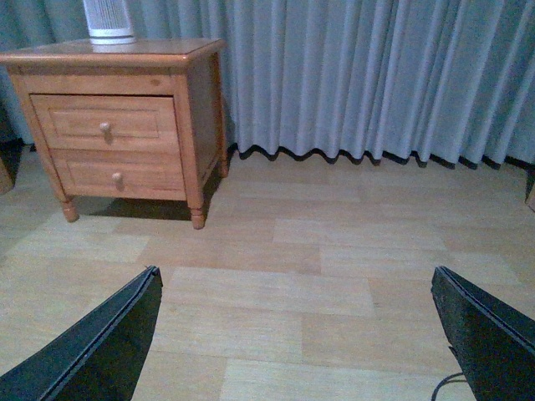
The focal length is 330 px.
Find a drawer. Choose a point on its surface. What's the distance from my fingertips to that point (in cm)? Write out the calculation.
Where the fingertips would meet: at (293, 279), depth ≈ 10.0 cm
Drawer: at (95, 123), depth ≈ 83.5 cm
Ahead = object depth - fingertip depth = 83.5 - 10.0 = 73.5 cm
Right of the fingertips ≈ -44.2 cm
Down from the fingertips ≈ -22.8 cm
Total distance = sqrt(ahead^2 + right^2 + down^2) = sqrt(73.5^2 + (-44.2)^2 + (-22.8)^2) = 88.7 cm
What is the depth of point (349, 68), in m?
1.109
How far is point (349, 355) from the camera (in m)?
0.667
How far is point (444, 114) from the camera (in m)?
1.152
